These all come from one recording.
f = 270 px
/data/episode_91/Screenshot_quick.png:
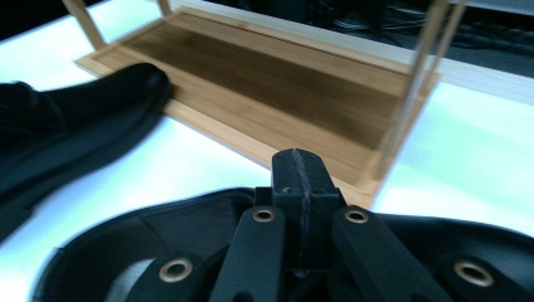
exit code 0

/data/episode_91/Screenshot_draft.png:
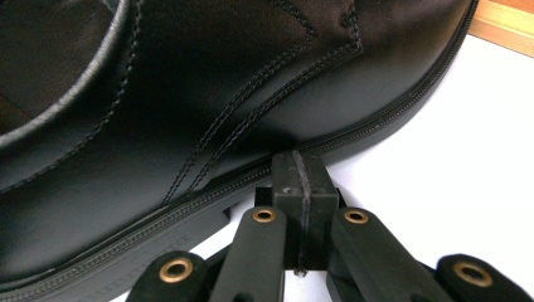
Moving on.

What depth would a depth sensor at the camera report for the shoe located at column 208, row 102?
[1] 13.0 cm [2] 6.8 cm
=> [2] 6.8 cm
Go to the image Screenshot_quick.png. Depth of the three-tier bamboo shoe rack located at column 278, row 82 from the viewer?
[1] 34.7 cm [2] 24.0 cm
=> [1] 34.7 cm
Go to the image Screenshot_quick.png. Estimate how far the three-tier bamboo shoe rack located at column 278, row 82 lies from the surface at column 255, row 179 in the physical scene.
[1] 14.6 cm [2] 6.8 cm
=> [1] 14.6 cm
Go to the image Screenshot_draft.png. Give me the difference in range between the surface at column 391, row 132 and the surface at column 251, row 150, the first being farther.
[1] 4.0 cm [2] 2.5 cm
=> [1] 4.0 cm
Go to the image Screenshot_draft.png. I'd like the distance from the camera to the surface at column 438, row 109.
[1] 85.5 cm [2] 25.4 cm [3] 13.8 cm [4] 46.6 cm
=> [3] 13.8 cm
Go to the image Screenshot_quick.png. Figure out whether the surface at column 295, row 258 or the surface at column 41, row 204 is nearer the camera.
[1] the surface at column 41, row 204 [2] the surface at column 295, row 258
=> [2] the surface at column 295, row 258
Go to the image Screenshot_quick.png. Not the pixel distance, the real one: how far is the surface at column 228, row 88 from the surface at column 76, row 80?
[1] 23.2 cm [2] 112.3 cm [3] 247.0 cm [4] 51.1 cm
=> [1] 23.2 cm
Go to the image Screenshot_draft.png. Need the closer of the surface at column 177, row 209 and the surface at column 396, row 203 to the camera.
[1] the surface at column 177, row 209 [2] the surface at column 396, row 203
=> [1] the surface at column 177, row 209
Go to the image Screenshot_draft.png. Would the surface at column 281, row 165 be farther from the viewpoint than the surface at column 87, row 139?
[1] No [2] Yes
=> [2] Yes
